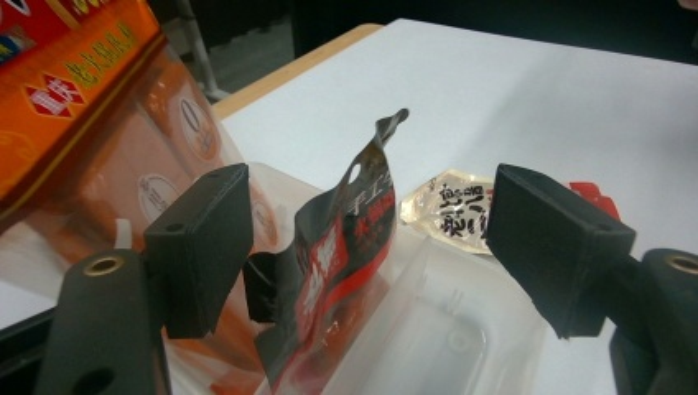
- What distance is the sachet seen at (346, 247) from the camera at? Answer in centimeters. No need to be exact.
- Approx. 14 centimeters
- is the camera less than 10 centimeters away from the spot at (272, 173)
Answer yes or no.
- No
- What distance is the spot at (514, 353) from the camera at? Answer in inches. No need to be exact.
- Approx. 9 inches
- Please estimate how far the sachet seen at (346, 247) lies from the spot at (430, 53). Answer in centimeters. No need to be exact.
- Approx. 48 centimeters
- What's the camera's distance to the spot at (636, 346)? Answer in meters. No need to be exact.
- Approx. 0.06 meters
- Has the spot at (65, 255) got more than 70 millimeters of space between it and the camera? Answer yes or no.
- Yes
